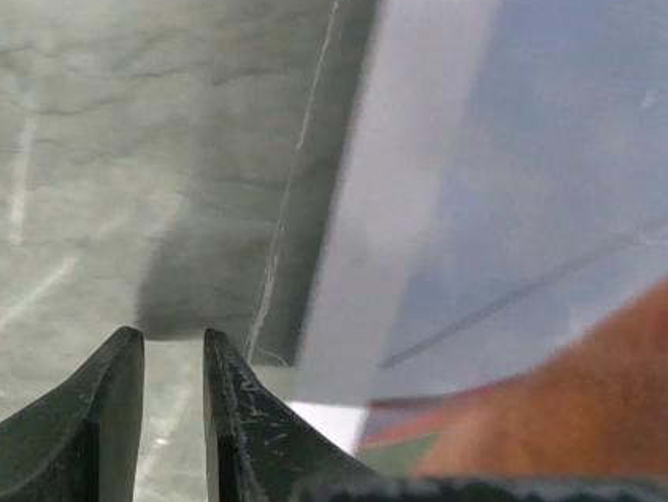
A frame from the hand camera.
closer: the point at <616, 432> or the point at <146, 40>: The point at <146, 40>.
the point at <292, 267> depth from viewpoint: 139 millimetres.
range to the point at <381, 242>: 134 millimetres.
